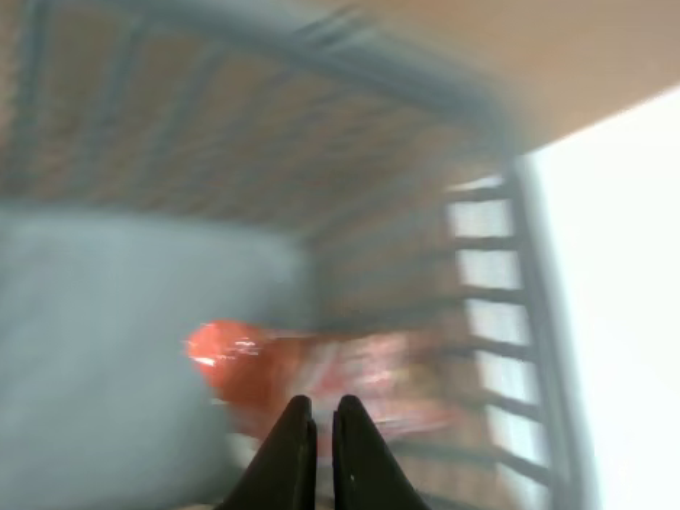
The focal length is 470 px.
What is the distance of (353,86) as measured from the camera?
0.246 m

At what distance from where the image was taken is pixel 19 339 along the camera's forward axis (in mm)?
316

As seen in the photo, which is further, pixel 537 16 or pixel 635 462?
pixel 635 462

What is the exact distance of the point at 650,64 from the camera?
17.81 inches

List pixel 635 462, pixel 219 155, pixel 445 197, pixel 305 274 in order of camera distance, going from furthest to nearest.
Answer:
pixel 635 462 → pixel 305 274 → pixel 445 197 → pixel 219 155

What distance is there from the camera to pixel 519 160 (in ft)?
0.986

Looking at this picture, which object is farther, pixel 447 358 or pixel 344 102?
pixel 447 358

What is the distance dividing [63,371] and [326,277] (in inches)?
9.20

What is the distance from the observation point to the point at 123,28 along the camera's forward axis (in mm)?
194

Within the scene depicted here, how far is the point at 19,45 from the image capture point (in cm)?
19.9

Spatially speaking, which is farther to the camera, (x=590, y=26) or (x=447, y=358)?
(x=590, y=26)

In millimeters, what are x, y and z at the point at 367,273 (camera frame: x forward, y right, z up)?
(417, 24, -16)

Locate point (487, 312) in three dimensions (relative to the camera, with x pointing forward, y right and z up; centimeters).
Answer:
(32.5, 10.0, -3.9)

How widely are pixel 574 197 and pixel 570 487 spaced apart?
41.0 cm

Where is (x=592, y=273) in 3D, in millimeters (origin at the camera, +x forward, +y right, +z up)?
(575, 301, -22)

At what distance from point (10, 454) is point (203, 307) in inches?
6.57

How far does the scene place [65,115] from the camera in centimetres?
24.8

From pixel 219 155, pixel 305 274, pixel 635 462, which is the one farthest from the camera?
pixel 635 462

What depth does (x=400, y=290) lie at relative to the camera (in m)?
0.388

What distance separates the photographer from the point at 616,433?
546 mm

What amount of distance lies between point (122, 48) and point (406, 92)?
14.3 cm

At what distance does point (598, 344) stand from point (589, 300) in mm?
52

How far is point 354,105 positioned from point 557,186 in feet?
1.438
